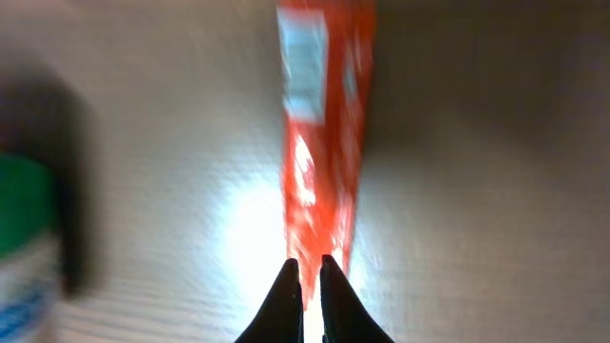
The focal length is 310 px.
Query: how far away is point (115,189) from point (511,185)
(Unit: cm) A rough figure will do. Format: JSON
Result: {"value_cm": 17}
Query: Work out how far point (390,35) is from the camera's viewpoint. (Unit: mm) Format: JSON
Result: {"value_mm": 111}
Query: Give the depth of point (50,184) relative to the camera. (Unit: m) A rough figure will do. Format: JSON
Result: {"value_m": 0.13}
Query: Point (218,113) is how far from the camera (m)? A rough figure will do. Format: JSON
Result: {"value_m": 0.13}
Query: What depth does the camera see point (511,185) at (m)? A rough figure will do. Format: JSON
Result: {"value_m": 0.12}
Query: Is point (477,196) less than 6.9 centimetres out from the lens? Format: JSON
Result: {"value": false}
